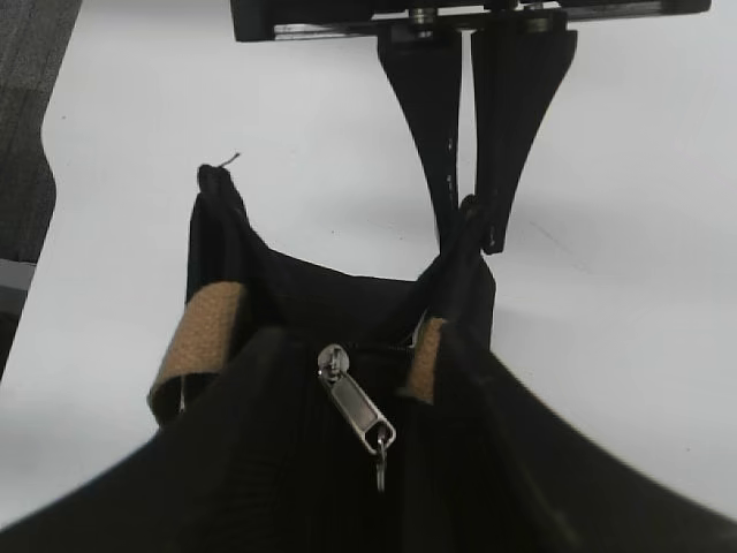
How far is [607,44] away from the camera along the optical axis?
1.460 feet

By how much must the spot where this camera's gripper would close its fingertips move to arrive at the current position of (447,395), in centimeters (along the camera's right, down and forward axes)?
(1.6, 0.1, -1.3)

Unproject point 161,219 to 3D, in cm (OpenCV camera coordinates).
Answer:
(-13.7, -2.4, 37.1)

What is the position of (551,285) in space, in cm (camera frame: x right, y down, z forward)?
(11.9, 1.9, 37.3)

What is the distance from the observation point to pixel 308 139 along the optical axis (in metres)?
0.40

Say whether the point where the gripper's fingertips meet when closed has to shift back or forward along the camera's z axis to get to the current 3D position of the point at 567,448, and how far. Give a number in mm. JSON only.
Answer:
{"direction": "back", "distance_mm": 45}

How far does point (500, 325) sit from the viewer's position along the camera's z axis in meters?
0.36

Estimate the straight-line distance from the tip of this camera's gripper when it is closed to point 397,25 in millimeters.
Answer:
121

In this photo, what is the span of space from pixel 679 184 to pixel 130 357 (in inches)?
15.18

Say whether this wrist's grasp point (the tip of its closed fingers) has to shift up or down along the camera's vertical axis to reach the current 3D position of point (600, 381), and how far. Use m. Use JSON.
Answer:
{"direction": "down", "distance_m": 0.053}

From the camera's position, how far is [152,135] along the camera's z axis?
39.2 cm

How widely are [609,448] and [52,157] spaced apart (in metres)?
0.40

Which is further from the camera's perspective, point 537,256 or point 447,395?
point 537,256

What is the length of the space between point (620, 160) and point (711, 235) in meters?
0.08

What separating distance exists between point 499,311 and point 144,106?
28.2 centimetres

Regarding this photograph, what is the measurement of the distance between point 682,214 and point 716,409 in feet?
0.43

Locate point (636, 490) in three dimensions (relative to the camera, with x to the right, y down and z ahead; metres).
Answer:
(0.031, 0.027, 0.066)

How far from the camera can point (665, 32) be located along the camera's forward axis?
453 mm

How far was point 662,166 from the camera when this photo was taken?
1.346 ft

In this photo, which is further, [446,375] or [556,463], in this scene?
[446,375]

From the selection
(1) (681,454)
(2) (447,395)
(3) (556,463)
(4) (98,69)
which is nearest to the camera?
(3) (556,463)

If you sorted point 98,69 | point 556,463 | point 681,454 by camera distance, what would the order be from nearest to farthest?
point 556,463
point 681,454
point 98,69

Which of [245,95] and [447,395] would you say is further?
[245,95]

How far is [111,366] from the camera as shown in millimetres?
337

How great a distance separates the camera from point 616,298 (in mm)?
373

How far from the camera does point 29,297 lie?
34.8 cm

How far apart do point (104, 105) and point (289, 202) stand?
149 millimetres
